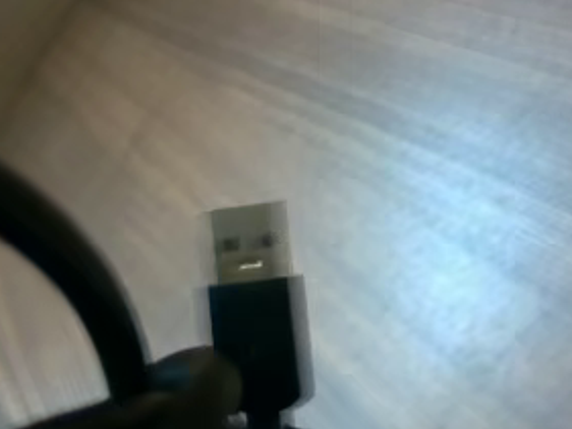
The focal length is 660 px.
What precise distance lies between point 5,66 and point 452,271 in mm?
589

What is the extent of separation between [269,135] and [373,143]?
0.090 meters

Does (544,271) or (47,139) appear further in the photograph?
(47,139)

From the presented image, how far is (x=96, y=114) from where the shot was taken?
2.066 ft

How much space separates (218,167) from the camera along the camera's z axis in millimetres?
500

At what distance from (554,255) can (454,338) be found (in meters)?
0.064

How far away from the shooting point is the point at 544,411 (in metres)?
0.308

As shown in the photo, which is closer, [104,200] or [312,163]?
[312,163]

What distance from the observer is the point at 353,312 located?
0.386 metres

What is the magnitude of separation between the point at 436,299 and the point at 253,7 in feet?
1.012

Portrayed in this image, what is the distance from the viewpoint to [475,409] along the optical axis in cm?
32.6

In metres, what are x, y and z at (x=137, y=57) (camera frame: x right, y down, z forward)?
(-0.143, -0.150, 0.625)

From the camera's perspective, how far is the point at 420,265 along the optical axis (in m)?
0.372

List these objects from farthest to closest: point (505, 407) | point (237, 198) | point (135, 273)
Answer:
1. point (135, 273)
2. point (237, 198)
3. point (505, 407)

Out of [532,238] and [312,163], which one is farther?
[312,163]

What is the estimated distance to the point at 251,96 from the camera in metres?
0.508

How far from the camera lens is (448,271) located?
361mm

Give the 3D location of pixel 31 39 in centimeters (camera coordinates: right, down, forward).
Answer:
(-29.1, -20.0, 73.8)

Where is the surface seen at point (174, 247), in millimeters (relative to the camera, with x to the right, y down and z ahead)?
(-85, 25, 496)

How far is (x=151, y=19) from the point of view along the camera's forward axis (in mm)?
636

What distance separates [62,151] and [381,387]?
426 mm

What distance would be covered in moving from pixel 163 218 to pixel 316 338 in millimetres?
181

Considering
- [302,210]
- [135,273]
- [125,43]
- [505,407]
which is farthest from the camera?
[125,43]
